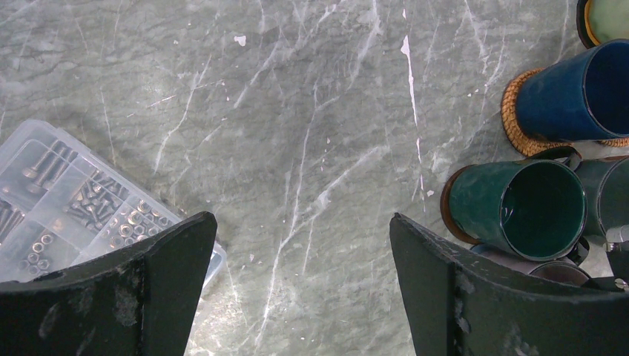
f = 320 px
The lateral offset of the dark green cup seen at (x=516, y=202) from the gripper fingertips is 231 millimetres to the right.
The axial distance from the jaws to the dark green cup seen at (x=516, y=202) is 126 millimetres.
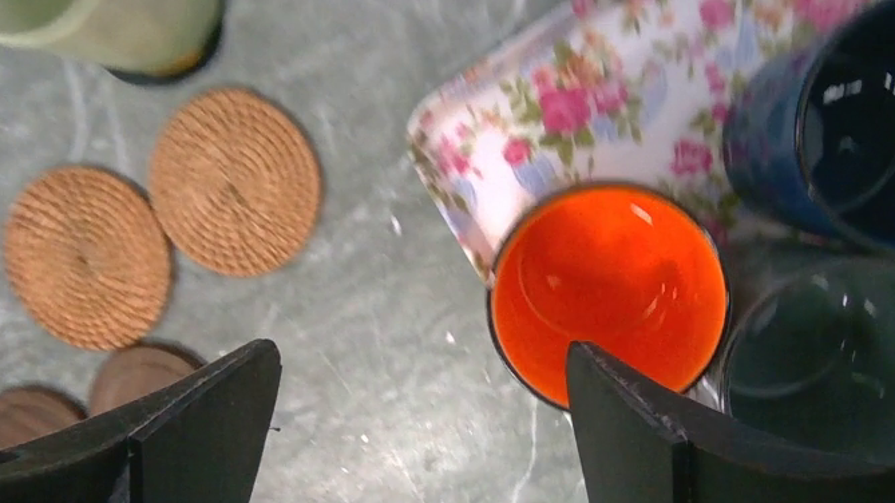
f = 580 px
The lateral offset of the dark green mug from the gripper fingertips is 190 millimetres to the right.
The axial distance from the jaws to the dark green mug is 55 millimetres.
